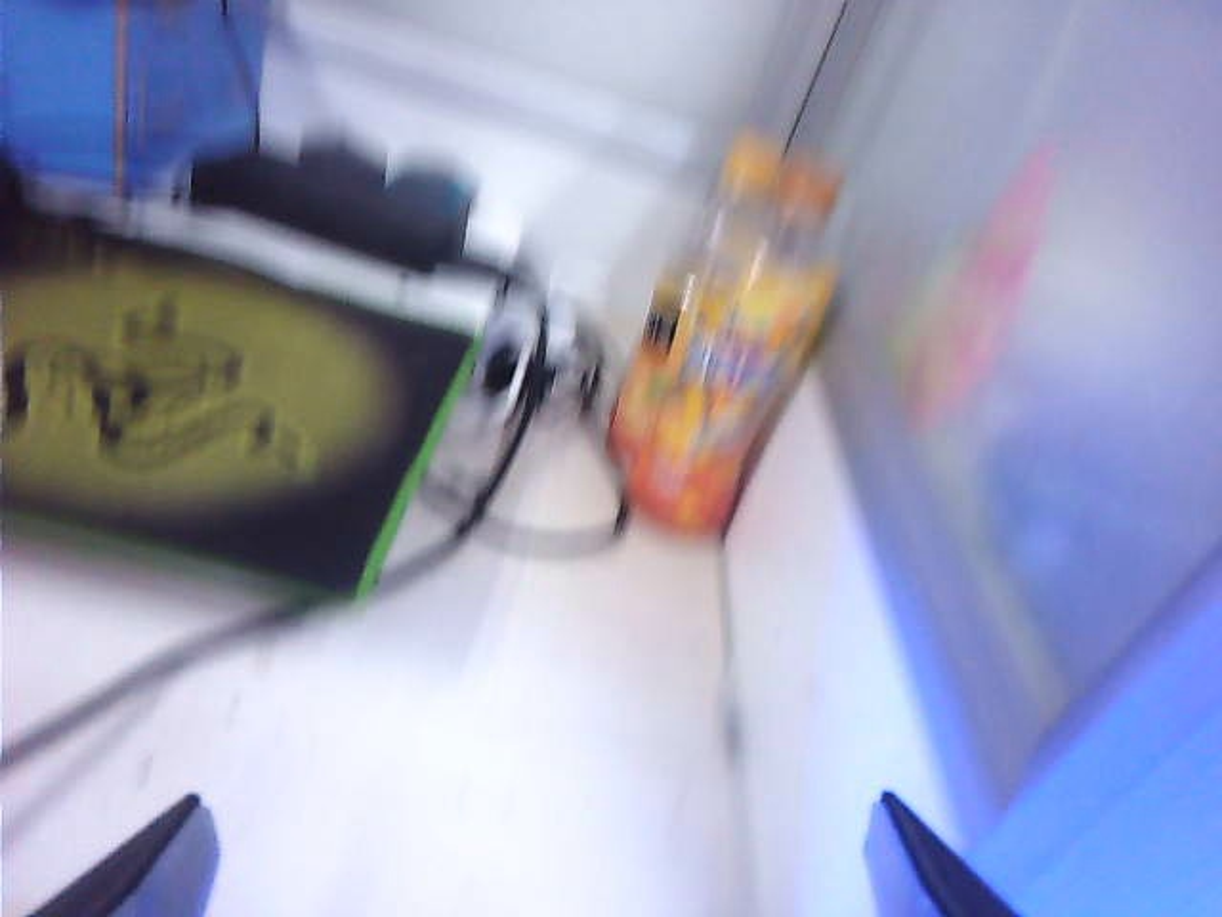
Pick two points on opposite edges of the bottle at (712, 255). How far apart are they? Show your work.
Physical span: about 20.7 cm
Opposite edges: (610, 438), (775, 145)
Span in pixels = sqrt((775 - 610)^2 + (438 - 145)^2) = 336 px
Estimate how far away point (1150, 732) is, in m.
0.184
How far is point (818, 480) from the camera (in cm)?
40.6
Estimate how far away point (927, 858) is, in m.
0.085
